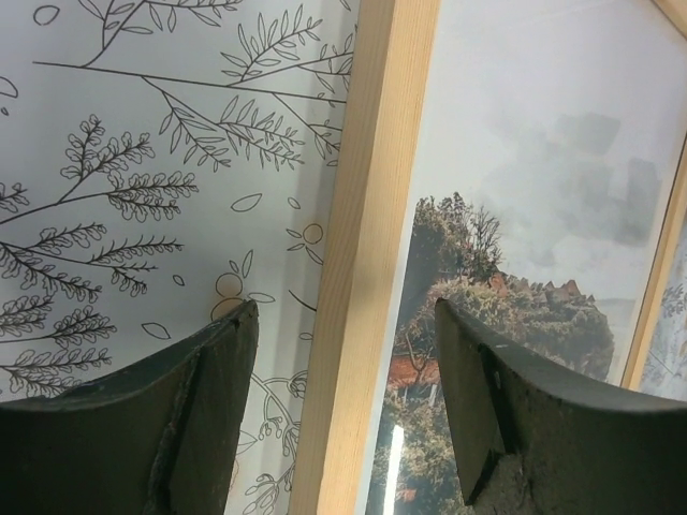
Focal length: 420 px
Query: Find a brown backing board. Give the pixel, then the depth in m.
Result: no brown backing board in view
